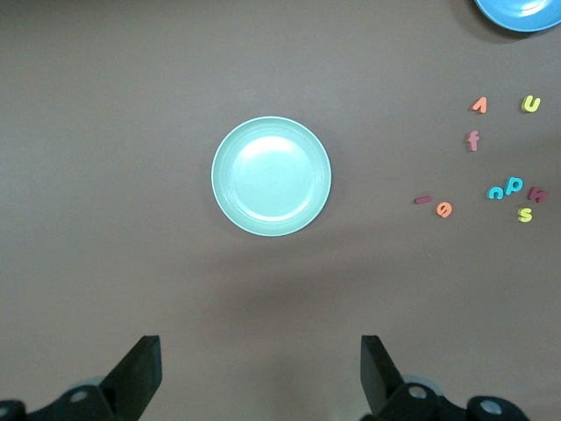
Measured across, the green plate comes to 7.8in.
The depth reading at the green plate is 22.8in.
